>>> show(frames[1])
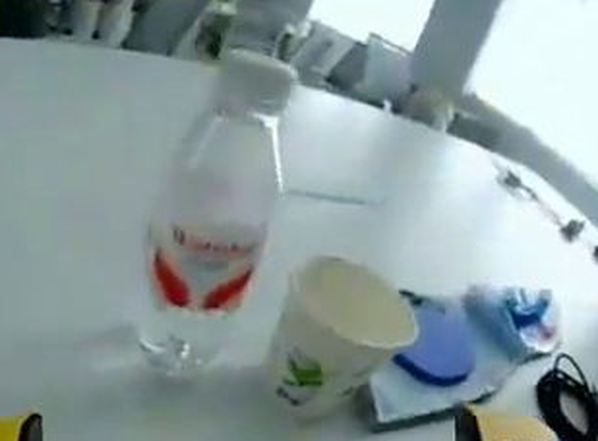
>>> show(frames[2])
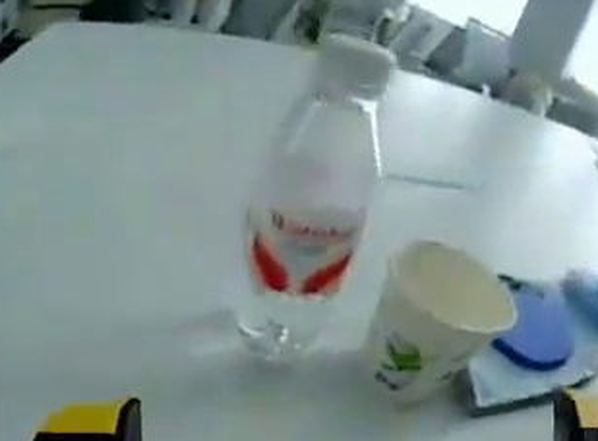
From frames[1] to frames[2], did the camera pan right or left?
Left.
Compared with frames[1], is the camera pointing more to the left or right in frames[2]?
Left.
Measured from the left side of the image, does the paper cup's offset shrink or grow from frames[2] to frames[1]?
Shrink.
